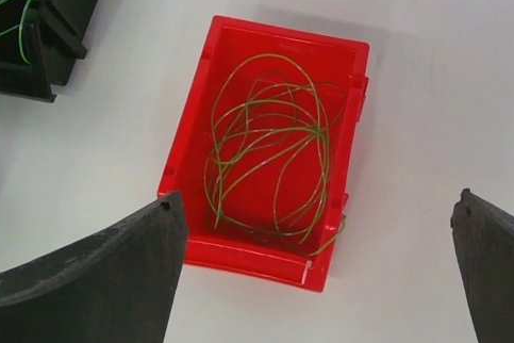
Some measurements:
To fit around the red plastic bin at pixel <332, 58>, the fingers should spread 0.118 meters.
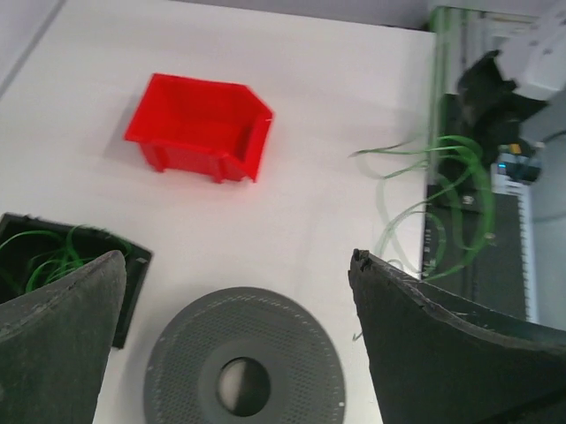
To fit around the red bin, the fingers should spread 0.129 meters.
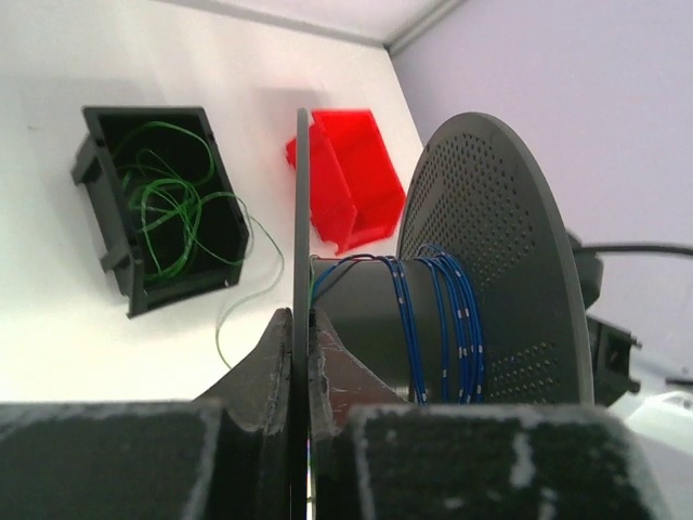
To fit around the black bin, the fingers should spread 0.127 meters.
